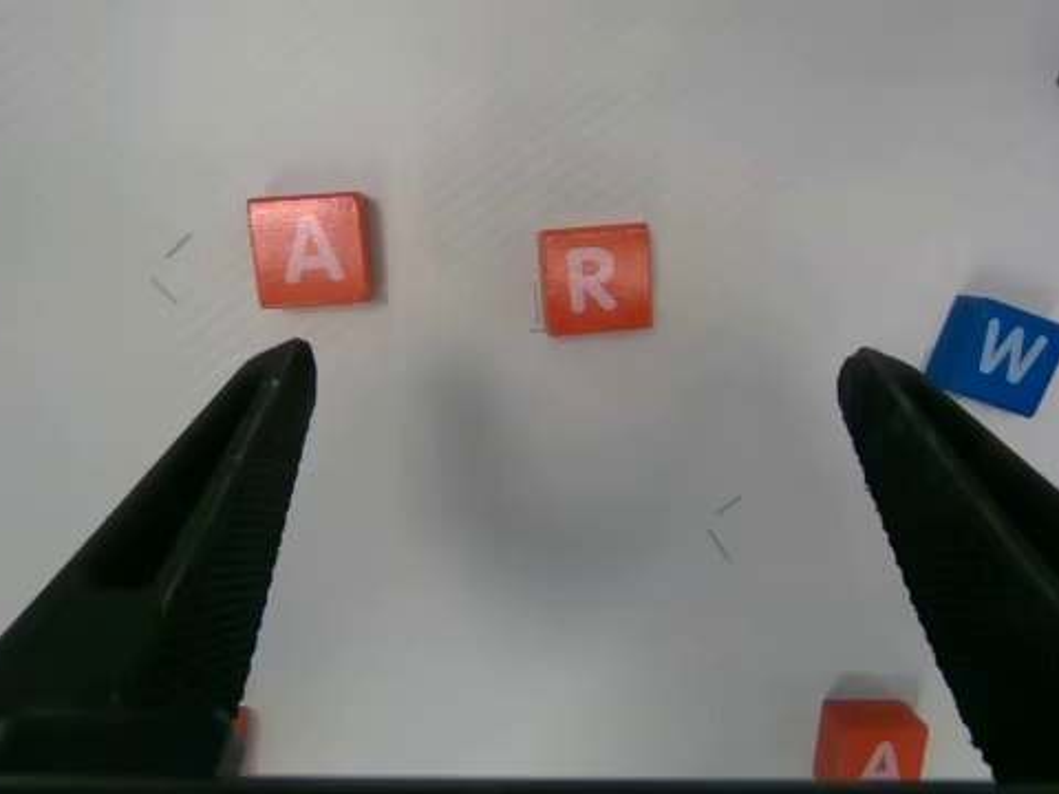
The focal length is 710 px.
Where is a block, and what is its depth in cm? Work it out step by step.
Position in the image: (998, 351)
Edge pixels: (940, 334), (1052, 374)
Apparent size = sqrt((1052 - 940)**2 + (374 - 334)**2) = 119 px
True size ~ 3.4 cm
Depth = focal length * true size / apparent size = 710 * 3.4 / 119 = 20.3 cm
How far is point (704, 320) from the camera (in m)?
0.22
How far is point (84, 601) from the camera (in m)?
0.07
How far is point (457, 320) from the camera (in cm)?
21.2
